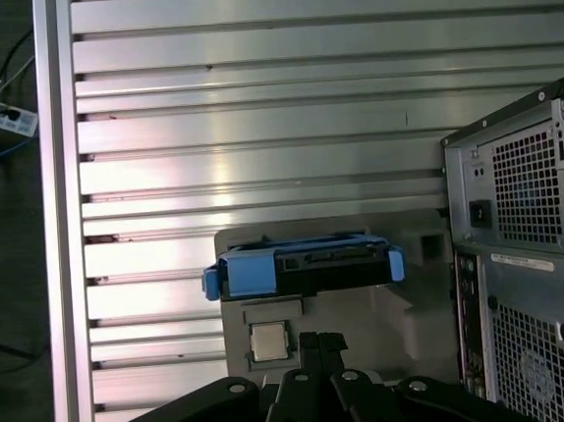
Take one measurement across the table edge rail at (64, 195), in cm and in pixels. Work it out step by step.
Physical span ≈ 3.6 cm
Edge pixels: (42, 197), (79, 195)
Apparent span = √((79 − 42)² + (197 − 195)²) = 37 px
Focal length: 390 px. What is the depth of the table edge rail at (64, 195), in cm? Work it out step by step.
Distance = focal length × physical span ÷ apparent span = 390 × 3.6 ÷ 37 = 37.9 cm
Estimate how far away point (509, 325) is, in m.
0.28
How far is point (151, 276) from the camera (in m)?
0.37
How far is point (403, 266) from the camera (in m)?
0.22
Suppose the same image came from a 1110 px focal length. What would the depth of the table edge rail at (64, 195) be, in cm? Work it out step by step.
Distance = focal length × physical span ÷ apparent span = 1110 × 3.6 ÷ 37 = 108.0 cm
